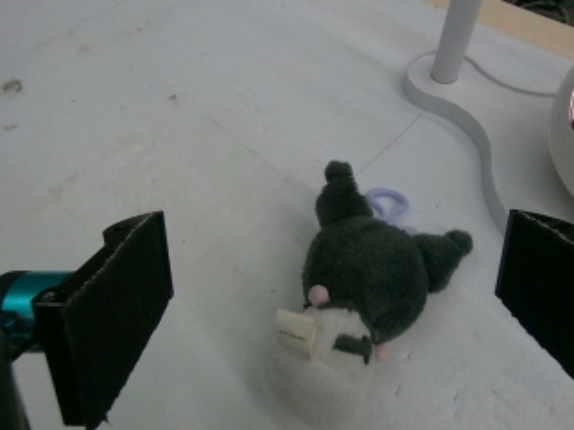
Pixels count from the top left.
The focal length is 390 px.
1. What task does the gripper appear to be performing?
The gripper appears to be approaching a soft item on the white surface in order to grasp it.
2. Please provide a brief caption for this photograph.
Open gripper above a plush toy
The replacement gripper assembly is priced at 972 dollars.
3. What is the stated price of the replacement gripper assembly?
972 dollars
4. Does the plush toy at 366,276 fall at a range of less than 10 inches from the camera? Write 1 for yes and 0 for no.
1
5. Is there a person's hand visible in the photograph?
No, there is not.
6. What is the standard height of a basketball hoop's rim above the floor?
10 feet (about 3.05 metres)
7. Find the distance between pixel 178,230 and the camera.
Approximately 10.0 inches
